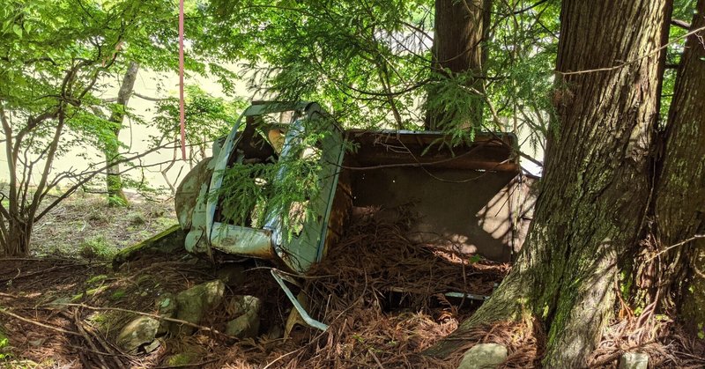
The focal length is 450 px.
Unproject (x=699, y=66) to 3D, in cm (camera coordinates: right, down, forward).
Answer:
(204, -69, 267)

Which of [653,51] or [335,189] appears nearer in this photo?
[653,51]

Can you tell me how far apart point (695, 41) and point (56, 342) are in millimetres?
5177

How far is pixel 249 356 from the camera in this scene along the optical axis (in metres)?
3.79

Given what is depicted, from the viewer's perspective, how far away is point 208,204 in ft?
14.0

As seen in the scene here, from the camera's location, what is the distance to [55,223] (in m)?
11.0

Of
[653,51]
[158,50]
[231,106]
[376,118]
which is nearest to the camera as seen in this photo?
[653,51]

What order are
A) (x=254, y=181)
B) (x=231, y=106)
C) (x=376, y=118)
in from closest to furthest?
(x=254, y=181) → (x=376, y=118) → (x=231, y=106)

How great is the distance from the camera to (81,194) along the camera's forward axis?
13.4m

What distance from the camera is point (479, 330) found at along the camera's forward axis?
3117 mm

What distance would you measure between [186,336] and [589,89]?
379 centimetres

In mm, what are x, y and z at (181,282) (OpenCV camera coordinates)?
(-1808, 1032, 4797)

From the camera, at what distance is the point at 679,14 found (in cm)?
414

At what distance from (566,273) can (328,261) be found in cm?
219

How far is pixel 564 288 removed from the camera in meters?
2.98

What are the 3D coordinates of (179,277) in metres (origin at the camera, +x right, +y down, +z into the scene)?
(-1.86, 1.00, 4.88)

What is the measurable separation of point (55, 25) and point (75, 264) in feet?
9.94

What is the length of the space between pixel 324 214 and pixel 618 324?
8.68ft

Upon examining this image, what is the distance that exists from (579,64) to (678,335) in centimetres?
179

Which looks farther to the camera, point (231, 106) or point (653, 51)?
point (231, 106)

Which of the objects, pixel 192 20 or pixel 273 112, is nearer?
pixel 273 112

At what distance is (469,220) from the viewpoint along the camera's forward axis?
498 centimetres

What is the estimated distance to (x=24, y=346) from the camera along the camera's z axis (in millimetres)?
3752
